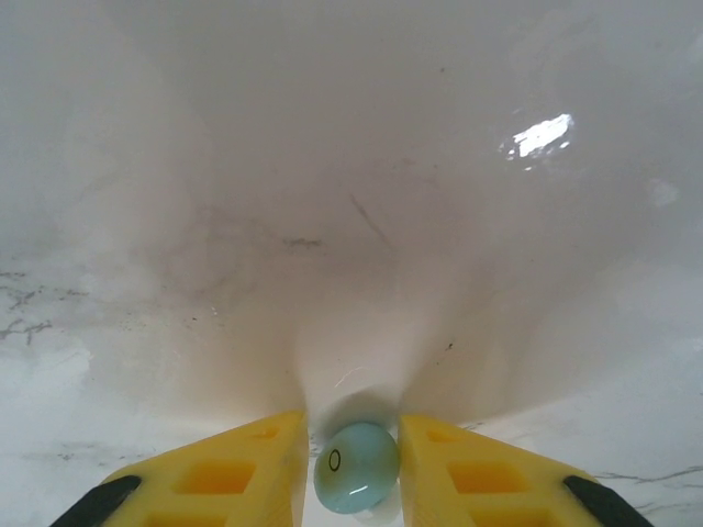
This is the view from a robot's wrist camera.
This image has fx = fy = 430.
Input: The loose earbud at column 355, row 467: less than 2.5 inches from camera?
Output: No
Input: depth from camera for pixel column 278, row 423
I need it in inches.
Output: Roughly 3.2 inches
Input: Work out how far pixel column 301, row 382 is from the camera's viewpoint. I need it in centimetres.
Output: Roughly 8.7 centimetres
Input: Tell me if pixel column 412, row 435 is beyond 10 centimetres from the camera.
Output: No
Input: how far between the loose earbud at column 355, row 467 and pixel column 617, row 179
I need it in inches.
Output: Roughly 2.7 inches
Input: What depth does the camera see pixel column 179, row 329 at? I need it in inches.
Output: Roughly 3.1 inches
